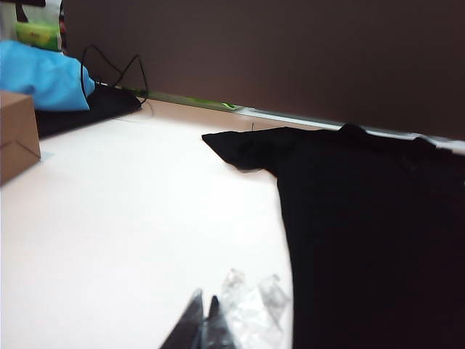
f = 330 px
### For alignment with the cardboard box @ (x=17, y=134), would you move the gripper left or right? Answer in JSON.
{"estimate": "left"}

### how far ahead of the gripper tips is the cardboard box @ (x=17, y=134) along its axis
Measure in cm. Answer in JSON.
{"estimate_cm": 31.0}

